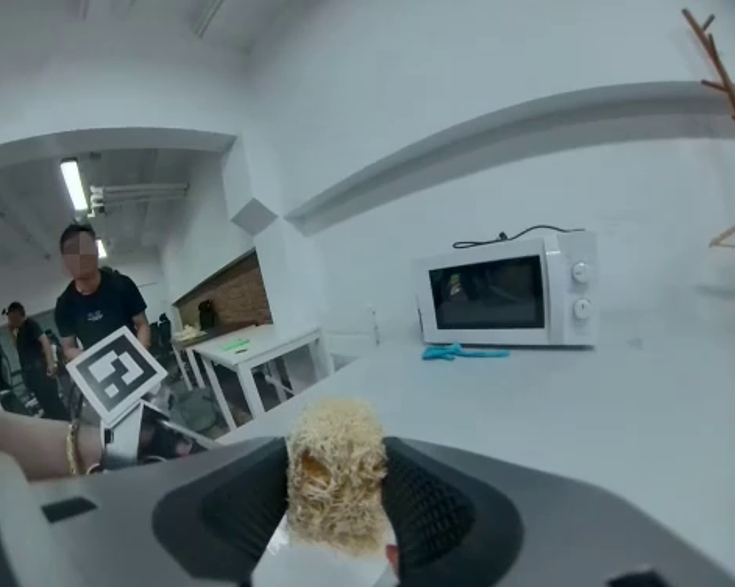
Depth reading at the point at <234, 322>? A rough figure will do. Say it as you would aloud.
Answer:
Two hundred sixty-three centimetres.
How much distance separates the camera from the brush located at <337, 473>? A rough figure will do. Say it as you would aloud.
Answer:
Eight centimetres.
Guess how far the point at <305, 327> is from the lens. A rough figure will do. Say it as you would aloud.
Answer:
One hundred thirty-four centimetres.
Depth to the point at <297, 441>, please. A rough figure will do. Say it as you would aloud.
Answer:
Nine centimetres.
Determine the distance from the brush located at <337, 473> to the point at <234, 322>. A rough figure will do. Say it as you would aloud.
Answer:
Three hundred four centimetres.
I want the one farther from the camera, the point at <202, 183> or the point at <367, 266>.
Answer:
The point at <202, 183>.
